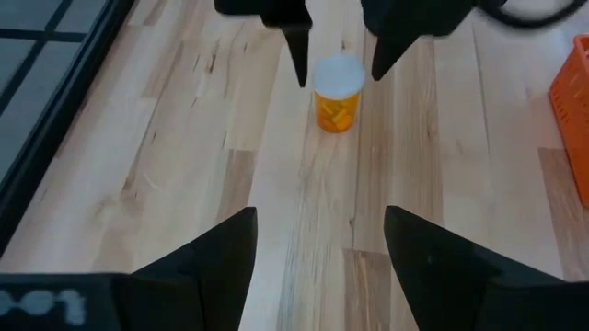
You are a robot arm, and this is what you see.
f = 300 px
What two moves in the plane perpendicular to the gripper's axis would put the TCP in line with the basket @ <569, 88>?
To center the basket @ <569, 88> on the tool axis, the gripper moves 234 mm to the right and 32 mm up.
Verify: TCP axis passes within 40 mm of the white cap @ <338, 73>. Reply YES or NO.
NO
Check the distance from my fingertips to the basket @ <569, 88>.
My estimate: 296 mm.
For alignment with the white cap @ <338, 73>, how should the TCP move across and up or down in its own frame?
It's 24 mm to the right and 45 mm up.
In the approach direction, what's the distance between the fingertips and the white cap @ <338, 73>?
166 mm in the pointing direction.
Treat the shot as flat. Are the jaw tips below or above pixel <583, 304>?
The jaw tips appear above pixel <583, 304> in the shot.
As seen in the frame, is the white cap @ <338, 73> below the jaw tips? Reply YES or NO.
NO.
